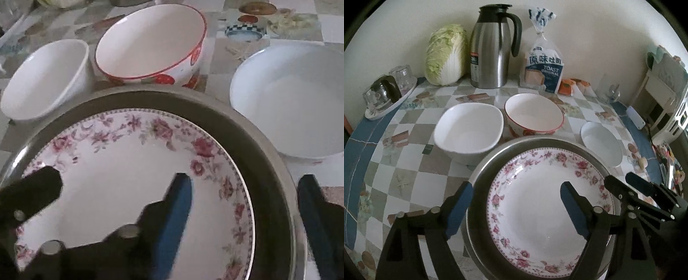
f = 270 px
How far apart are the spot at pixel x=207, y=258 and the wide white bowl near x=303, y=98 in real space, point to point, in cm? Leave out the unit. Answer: 15
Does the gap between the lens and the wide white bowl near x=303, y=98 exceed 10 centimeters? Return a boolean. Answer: True
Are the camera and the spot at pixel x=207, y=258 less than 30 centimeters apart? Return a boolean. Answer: True
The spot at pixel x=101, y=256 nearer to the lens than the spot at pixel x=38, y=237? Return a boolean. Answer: True
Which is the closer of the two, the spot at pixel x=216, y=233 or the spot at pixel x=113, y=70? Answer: spot at pixel x=216, y=233
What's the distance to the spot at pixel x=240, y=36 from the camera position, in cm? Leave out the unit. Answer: 31
